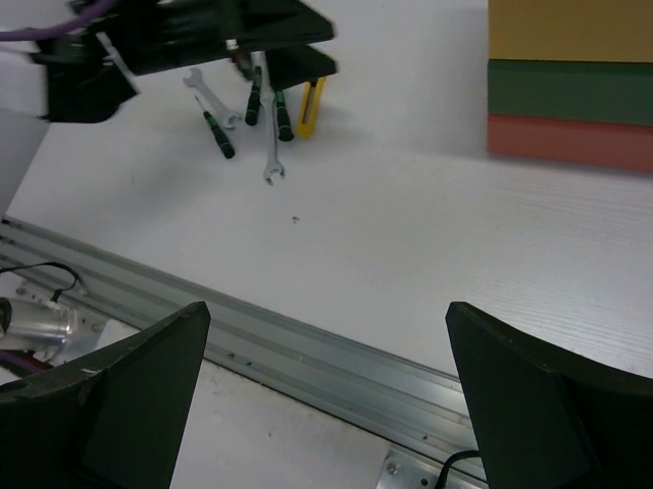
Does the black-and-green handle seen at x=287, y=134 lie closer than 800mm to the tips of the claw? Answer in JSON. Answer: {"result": true}
